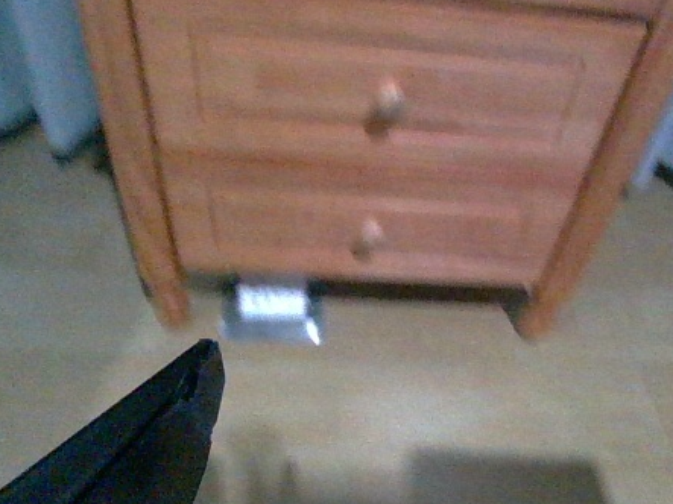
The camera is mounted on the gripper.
the closed drawer at 255,70 left or right of hand:
left
left/right shift for the small knob at 388,99:
left: 2.1 centimetres
jaw tips to the closed drawer at 255,70 forward along the gripper's pointing direction:
37.6 centimetres
fingers to the small knob at 388,99 forward along the gripper's pointing direction:
38.6 centimetres
